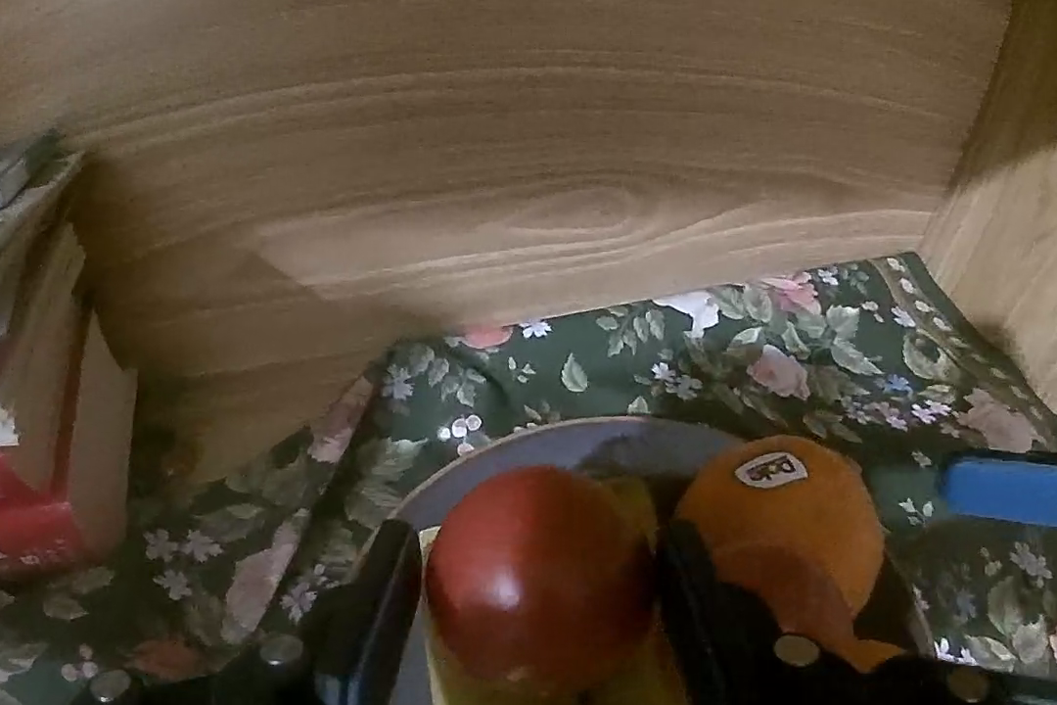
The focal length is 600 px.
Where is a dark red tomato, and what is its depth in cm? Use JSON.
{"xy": [537, 569], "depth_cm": 9.3}
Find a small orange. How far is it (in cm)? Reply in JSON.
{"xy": [782, 490], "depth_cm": 15.4}
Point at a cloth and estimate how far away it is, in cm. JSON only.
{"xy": [858, 356], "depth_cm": 30.8}
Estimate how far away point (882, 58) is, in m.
0.255
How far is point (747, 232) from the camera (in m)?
0.316
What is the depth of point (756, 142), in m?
0.273
